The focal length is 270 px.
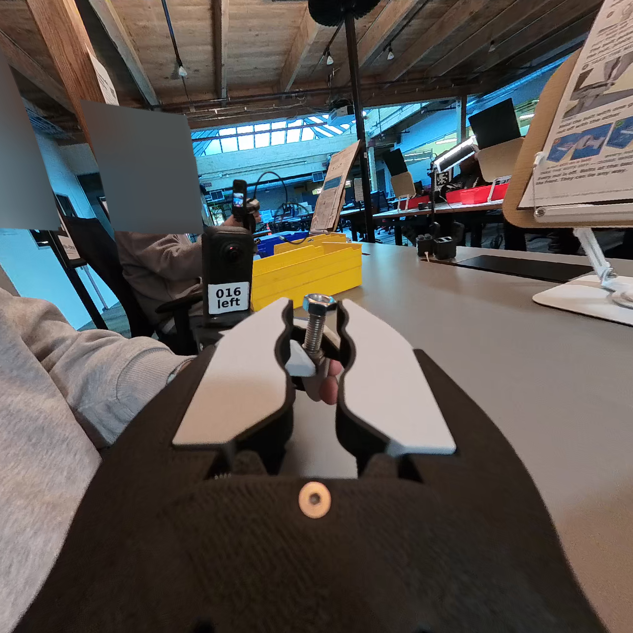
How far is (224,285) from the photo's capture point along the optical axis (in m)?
0.253

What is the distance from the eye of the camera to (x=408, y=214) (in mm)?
2601

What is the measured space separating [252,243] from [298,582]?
0.243m

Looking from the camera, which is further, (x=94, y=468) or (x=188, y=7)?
(x=188, y=7)

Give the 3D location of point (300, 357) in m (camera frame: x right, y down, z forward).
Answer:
(-0.009, 0.023, 0.148)

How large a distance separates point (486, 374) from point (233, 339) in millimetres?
303

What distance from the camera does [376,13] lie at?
13.292 ft

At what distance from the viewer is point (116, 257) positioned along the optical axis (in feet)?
3.815

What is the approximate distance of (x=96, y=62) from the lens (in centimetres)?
146.4

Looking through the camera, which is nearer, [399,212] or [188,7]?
[399,212]

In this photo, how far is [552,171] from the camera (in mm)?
362

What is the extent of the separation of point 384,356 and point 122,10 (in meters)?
5.191

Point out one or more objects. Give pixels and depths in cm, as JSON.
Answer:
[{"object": "black mat", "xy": [513, 269], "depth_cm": 57.8}, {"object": "bolt", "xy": [313, 332], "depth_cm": 14.8}, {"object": "seated person", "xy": [154, 263], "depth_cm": 100.1}, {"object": "document stand", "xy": [582, 137], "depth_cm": 33.6}]

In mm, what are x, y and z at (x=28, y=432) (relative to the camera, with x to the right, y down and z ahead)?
(-242, 98, 223)

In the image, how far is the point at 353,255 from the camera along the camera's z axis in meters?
0.633

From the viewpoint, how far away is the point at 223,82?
4.505 metres

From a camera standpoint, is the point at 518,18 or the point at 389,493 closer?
the point at 389,493

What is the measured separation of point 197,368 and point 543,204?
482mm
